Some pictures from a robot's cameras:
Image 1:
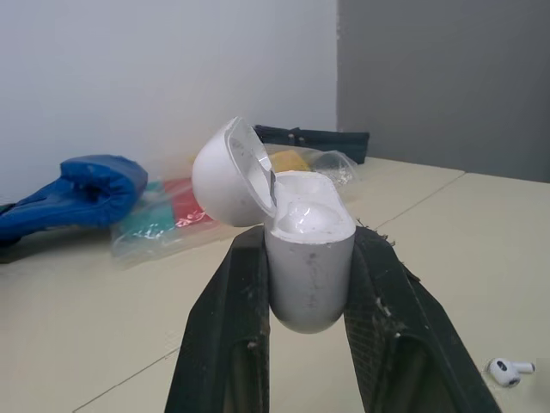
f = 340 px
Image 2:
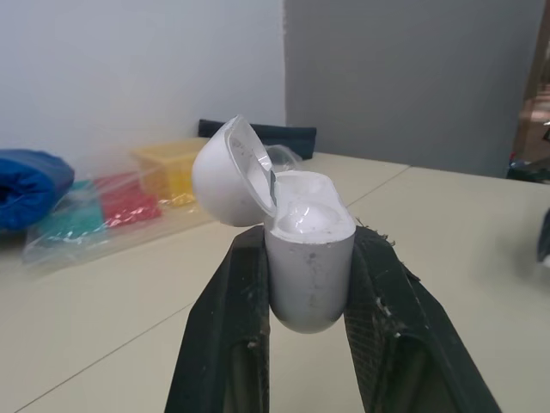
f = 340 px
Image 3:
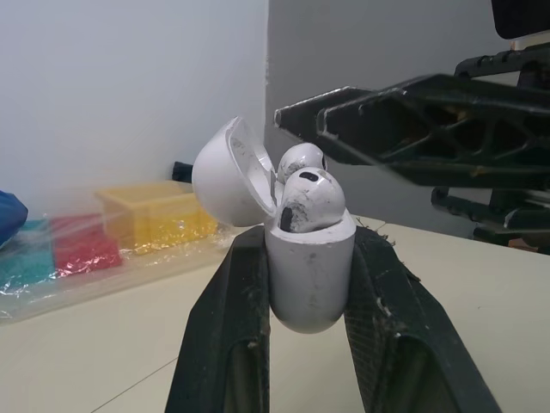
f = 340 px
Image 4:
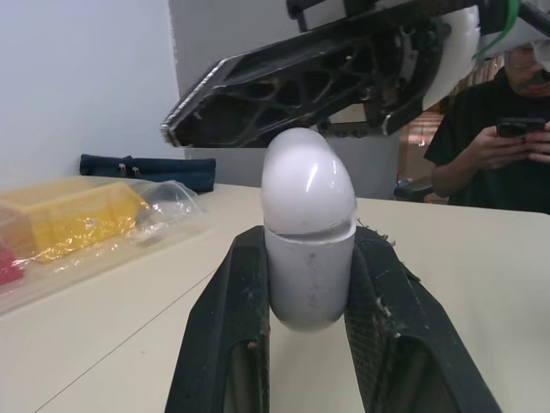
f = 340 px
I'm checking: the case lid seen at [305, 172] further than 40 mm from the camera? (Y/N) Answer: Y.
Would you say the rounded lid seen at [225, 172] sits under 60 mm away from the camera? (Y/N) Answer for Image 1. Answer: N.
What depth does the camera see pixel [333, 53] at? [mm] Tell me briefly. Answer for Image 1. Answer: That's 894 mm.
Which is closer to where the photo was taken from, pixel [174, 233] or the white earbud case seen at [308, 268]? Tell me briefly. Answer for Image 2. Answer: The white earbud case seen at [308, 268] is closer.
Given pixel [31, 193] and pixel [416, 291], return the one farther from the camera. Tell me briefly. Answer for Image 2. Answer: The farther one is pixel [31, 193].
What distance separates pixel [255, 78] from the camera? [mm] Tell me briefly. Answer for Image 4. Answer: Maybe 88 mm.
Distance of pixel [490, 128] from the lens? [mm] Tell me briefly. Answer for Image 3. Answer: 80 mm, roughly.
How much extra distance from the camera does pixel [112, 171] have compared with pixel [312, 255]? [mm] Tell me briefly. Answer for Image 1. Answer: Close to 342 mm.
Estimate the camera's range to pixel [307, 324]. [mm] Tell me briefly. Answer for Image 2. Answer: Roughly 77 mm from the viewpoint.
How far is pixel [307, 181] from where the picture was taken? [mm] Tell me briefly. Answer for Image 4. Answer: Estimated at 70 mm.
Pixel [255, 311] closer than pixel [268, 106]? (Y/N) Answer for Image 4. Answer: Y.
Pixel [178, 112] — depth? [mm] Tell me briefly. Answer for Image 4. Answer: It's 87 mm away.
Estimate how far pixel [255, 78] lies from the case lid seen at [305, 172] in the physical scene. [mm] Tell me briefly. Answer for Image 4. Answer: About 33 mm apart.
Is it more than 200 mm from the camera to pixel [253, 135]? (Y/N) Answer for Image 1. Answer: N.
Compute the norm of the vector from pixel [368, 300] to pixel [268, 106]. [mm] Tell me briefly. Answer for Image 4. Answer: Roughly 58 mm in a straight line.
